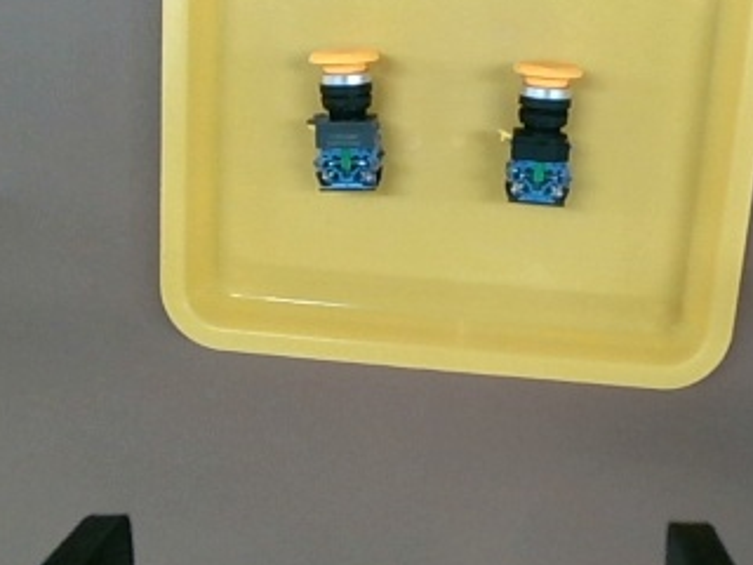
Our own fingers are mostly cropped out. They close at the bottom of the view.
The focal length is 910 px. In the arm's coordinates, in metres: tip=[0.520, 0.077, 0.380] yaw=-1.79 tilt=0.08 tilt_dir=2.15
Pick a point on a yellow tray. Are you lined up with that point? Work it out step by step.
Yellow tray: at (434, 274)
Where the gripper would land: (479, 203)
Offset right in the picture ~ -0.028 m
Offset up in the picture ~ -0.044 m
Picture right, in the arm's axes = (cos(yaw), sin(yaw)) = (cos(-1.79), sin(-1.79)) = (-0.217, -0.976)
Picture up, in the arm's axes = (-sin(yaw), cos(yaw)) = (0.976, -0.217)
Move = offset right * picture right + offset up * picture up = -0.028 * (-0.217, -0.976) + (-0.044) * (0.976, -0.217) = (-0.037, 0.037) m
Goal = tip + move = (0.520, 0.077) + (-0.037, 0.037) = (0.483, 0.114) m
Length of the move = sqrt((-0.037)**2 + 0.037**2) = 0.052 m
Lined up (within 0.02 m)? 0.052 >= 0.02, so no
